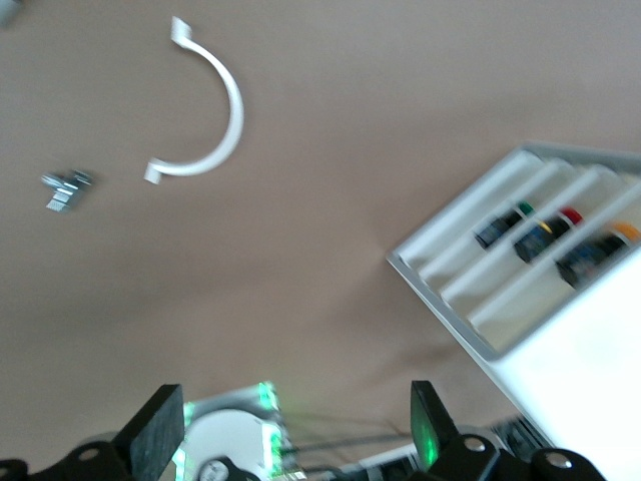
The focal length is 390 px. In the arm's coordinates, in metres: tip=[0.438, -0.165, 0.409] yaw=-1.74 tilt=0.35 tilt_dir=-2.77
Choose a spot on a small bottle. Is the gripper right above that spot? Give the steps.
Small bottle: pixel (623, 231)
Where the gripper would land: (261, 180)
Gap right in the image ≈ 0.363 m
Gap up in the image ≈ -0.024 m
Image right, in the arm's axes = (cos(yaw), sin(yaw)) = (cos(-1.74), sin(-1.74)) = (-0.168, -0.986)
Image up, in the arm's axes = (-sin(yaw), cos(yaw)) = (0.986, -0.168)
Move = gap right × image right + gap up × image up = 0.363 × (-0.168, -0.986) + (-0.024) × (0.986, -0.168) = (-0.085, -0.354) m
Target = tip + move = (0.438, -0.165) + (-0.085, -0.354) = (0.353, -0.519) m
Length of the move = √((-0.085)² + (-0.354)²) = 0.364 m
Lined up (within 0.02 m)? 0.364 ≥ 0.02, so no
